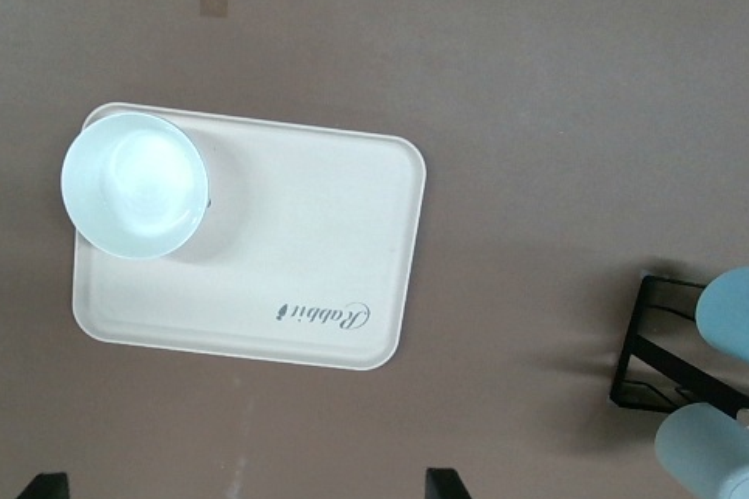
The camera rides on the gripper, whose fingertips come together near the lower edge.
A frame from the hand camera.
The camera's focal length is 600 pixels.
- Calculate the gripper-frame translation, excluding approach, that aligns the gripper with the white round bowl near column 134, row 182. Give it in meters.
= left: 0.126, then up: 0.094
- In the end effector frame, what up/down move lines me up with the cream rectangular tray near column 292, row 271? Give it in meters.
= up: 0.011
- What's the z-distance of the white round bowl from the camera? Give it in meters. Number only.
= 0.528
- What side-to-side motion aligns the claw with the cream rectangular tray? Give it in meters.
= right: 0.013
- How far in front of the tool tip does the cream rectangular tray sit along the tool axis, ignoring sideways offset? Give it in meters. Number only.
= 0.399
